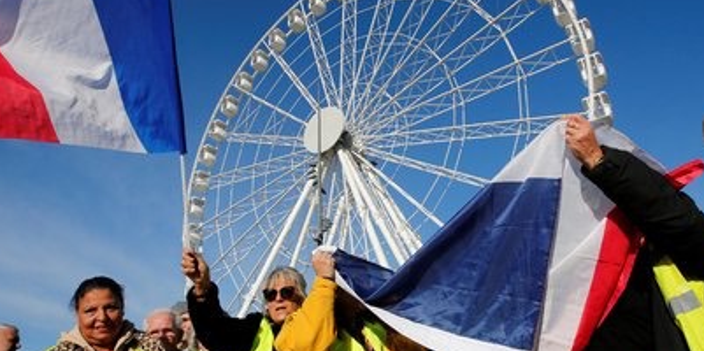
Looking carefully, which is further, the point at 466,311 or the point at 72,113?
the point at 72,113

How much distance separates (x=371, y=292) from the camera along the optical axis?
385cm

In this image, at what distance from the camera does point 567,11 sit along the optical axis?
1154cm

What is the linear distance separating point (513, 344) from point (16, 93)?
3.50 metres

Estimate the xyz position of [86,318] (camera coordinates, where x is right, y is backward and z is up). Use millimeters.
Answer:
(-1301, -3449, -706)

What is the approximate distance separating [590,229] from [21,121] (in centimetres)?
358

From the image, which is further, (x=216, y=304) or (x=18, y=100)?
(x=18, y=100)

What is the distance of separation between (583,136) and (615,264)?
1.93ft

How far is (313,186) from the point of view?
14701 millimetres

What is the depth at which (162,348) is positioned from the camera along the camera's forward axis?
142 inches

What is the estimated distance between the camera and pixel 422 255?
3.64 m

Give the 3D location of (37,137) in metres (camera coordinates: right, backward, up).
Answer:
(-2.00, -4.52, 0.24)

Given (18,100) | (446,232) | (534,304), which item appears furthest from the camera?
(18,100)

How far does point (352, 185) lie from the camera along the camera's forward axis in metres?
14.1

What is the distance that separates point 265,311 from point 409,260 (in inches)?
34.9

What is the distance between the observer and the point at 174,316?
16.6ft

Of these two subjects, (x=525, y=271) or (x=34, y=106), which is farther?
(x=34, y=106)

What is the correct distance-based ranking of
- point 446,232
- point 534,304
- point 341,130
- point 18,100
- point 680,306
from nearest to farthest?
point 680,306 < point 534,304 < point 446,232 < point 18,100 < point 341,130

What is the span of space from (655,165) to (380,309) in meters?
1.59

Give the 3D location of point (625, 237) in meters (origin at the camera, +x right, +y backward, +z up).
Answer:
(1.13, -2.75, -0.26)

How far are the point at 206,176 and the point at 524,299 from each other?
500 inches

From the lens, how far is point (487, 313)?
129 inches

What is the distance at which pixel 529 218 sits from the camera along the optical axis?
3.19m
